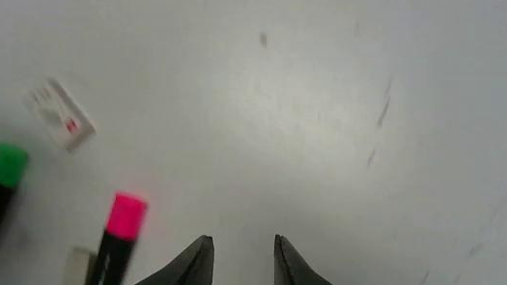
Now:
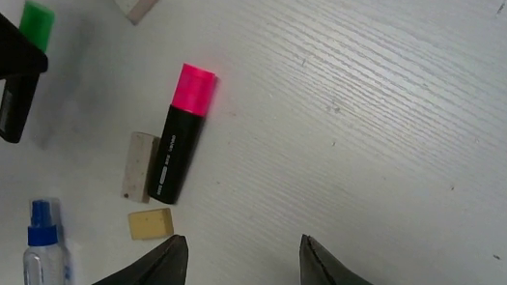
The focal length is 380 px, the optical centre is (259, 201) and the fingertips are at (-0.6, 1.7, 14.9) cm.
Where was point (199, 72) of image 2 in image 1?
[130, 202]
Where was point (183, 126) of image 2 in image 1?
[116, 248]
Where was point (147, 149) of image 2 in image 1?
[83, 266]
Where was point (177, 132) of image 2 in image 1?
[112, 252]
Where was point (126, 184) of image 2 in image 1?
out of view
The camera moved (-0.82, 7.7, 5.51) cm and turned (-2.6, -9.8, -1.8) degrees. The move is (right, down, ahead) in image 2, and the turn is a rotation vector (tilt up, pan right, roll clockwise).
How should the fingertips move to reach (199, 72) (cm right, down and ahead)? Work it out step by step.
Same point in image 1: (130, 202)
Lens distortion: small
With the camera's turn undone = (130, 202) rotated by (2.6, 9.8, 1.8) degrees = (199, 182)
Disparity in y = 182 - 72 = 110 px
Pixels from centre = 182 - 201 = -19 px
Depth = (focal length * move down - pixels from centre * move ahead) / disparity = (380 * 7.7 - (-19) * 5.51) / 110 = (2926 - (-104.69)) / 110 = 3030.69 / 110 = 27.6 cm
Right of the camera = (x - centre x) * depth / focal length = (199 - 259) * 27.6 / 380 = -4.4 cm
Down from the camera = (y - centre y) * depth / focal length = (72 - 201) * 27.6 / 380 = -9.4 cm
Offset = (right, down, depth) - fingertips = (-4.4, -9.4, 27.6) - (-0.6, 1.7, 14.9) = (-3.8, -11.1, 12.7) cm
Between the fingers? no
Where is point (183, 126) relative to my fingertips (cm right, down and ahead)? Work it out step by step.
Same point in image 1: (116, 248)
Lens distortion: small
With the camera's turn undone = (116, 248) rotated by (2.6, 9.8, 1.8) degrees = (186, 225)
Disparity in y = 225 - 126 = 99 px
Pixels from centre = 225 - 201 = 24 px
Depth = (focal length * move down - pixels from centre * move ahead) / disparity = (380 * 7.7 - 24 * 5.51) / 99 = (2926 - 132.24) / 99 = 2793.76 / 99 = 28.2 cm
Right of the camera = (x - centre x) * depth / focal length = (183 - 259) * 28.2 / 380 = -5.6 cm
Down from the camera = (y - centre y) * depth / focal length = (126 - 201) * 28.2 / 380 = -5.6 cm
Offset = (right, down, depth) - fingertips = (-5.6, -5.6, 28.2) - (-0.6, 1.7, 14.9) = (-5.0, -7.3, 13.3) cm
Between the fingers? no
